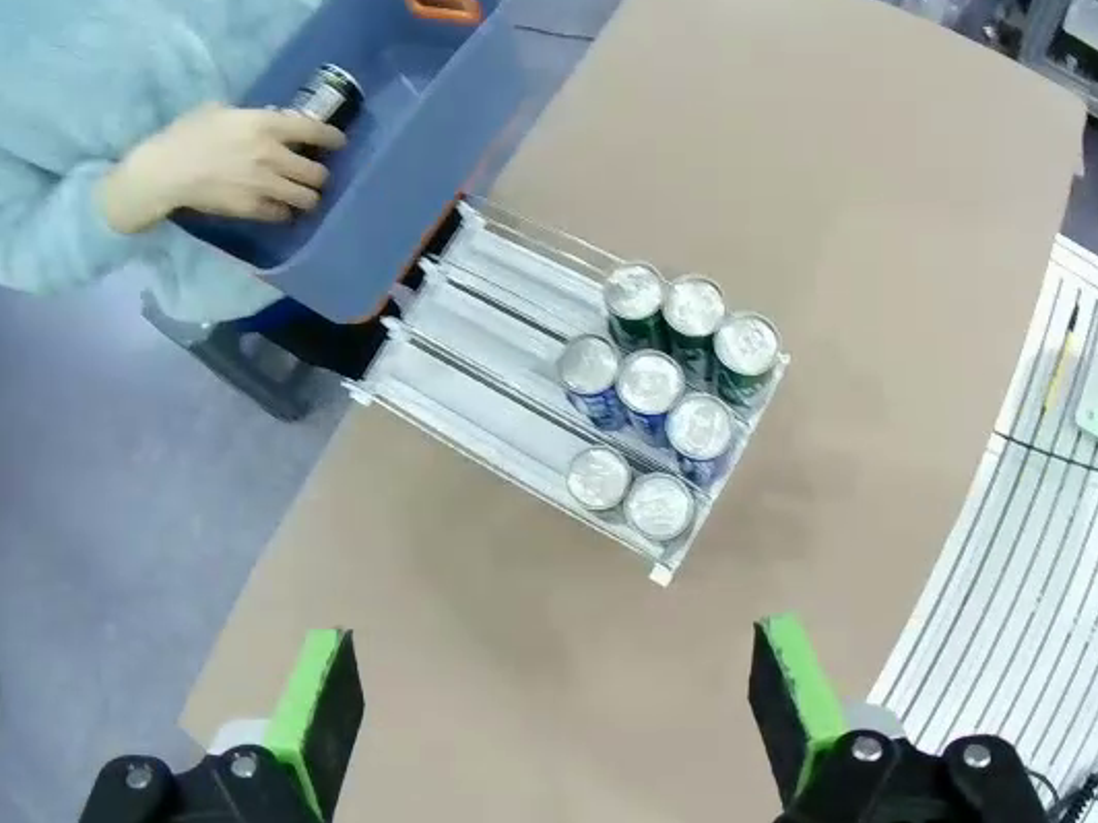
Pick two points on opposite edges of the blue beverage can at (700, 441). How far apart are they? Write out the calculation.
True size ~ 4.9 cm
Endpoints: (669, 441), (733, 441)
Size in the image = 733 - 669 = 64 px
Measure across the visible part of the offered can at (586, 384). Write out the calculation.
True size ~ 4.1 cm
Endpoints: (563, 387), (614, 381)
Size in the image = sqrt((614 - 563)**2 + (387 - 381)**2) = 51 px
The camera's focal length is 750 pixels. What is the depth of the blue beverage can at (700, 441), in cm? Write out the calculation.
Distance from the camera = focal length * true size / size in the image = 750 * 4.9 / 64 = 57.4 cm
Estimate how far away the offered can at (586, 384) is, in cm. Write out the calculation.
Distance from the camera = focal length * true size / size in the image = 750 * 4.1 / 51 = 60.3 cm
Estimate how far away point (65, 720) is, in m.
1.68
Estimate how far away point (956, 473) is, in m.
0.65
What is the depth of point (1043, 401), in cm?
77.0
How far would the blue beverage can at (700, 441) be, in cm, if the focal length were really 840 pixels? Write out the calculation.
Distance from the camera = focal length * true size / size in the image = 840 * 4.9 / 64 = 64.3 cm
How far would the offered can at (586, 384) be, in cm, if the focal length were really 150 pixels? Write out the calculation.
Distance from the camera = focal length * true size / size in the image = 150 * 4.1 / 51 = 12.1 cm
